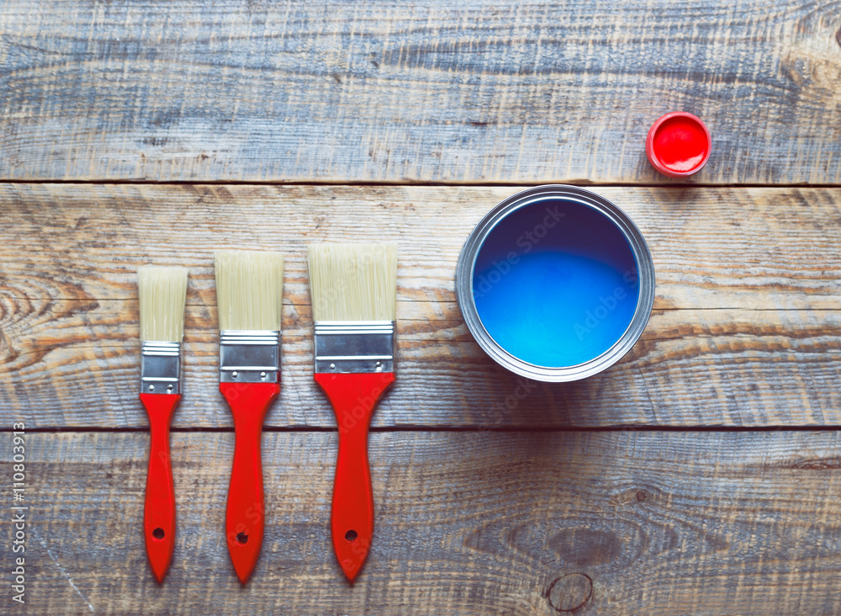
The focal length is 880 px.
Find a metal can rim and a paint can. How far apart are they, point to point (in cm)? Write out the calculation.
Metal can rim: pixel (632, 243), depth: about 48.7 cm
Paint can: pixel (555, 284), depth: about 50.7 cm
Offset across the image: about 4.5 cm
Depth offset = 50.7 - 48.7 = 2.0 cm
Distance = sqrt(offset across the image^2 + depth offset^2) = sqrt(4.5^2 + 2.0^2) = 4.9 cm
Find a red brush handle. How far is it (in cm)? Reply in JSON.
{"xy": [353, 463], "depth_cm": 52.9}
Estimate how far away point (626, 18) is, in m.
0.543
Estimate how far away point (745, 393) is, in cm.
54.3
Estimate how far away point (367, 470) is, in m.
0.531
